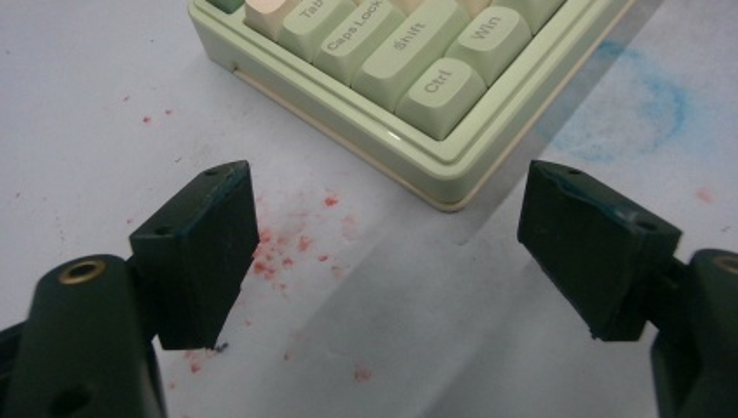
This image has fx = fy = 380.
**Tell me how far it is between the Ctrl key @ x=446, y=91 and the keyboard @ x=423, y=79. Use inches.**
Around 0.3 inches.

**How far does the camera sit from the Ctrl key @ x=446, y=91? Use inches.**
Around 4.2 inches.

**Let's figure out how wide the Ctrl key @ x=446, y=91 is. Use inches.**
Around 0.9 inches.

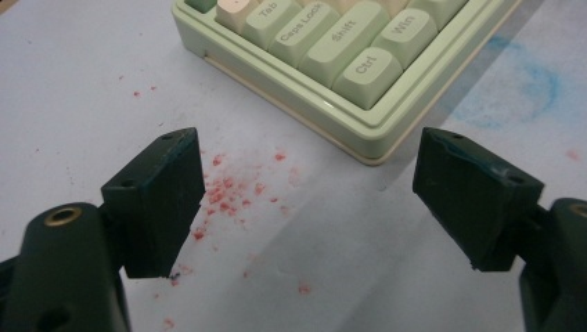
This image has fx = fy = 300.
**Tell me how far it is between the keyboard @ x=353, y=62 and the Ctrl key @ x=371, y=72. Use inches.**
Around 0.4 inches.

**How far does the camera sit from the Ctrl key @ x=371, y=72? Use inches.**
Around 4.4 inches.

